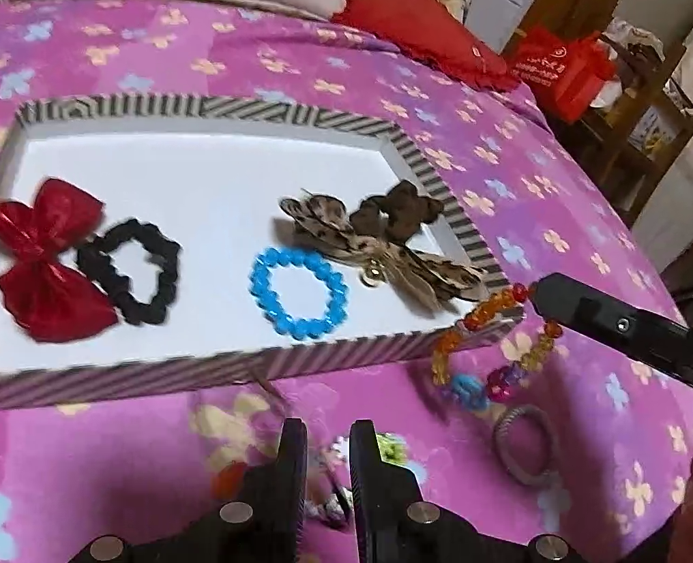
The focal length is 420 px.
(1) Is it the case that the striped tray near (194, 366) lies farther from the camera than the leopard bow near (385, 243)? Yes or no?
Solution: no
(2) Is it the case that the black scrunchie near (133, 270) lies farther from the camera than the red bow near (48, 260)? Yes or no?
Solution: yes
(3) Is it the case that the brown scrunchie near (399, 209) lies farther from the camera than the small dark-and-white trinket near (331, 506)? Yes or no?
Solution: yes
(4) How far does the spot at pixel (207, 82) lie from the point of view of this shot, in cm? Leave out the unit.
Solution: 39.6
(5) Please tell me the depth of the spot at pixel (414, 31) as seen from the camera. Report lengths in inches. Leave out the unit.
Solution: 30.4
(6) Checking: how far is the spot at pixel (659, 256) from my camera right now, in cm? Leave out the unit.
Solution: 147.1
